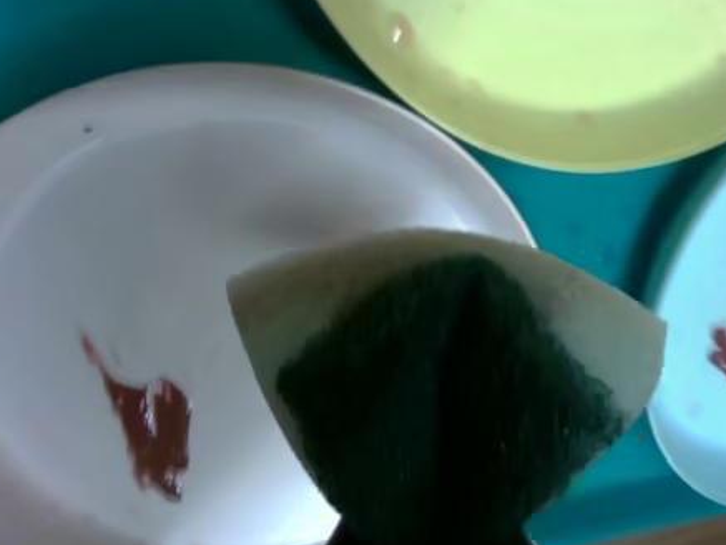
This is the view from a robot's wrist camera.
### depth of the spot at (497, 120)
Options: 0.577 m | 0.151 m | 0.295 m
0.151 m

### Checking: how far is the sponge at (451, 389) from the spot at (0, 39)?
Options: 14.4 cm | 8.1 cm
14.4 cm

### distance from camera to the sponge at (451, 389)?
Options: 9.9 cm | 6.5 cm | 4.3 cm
6.5 cm

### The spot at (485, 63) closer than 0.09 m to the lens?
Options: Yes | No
No

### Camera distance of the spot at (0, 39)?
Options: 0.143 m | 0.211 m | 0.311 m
0.143 m

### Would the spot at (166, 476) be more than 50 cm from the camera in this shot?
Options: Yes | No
No

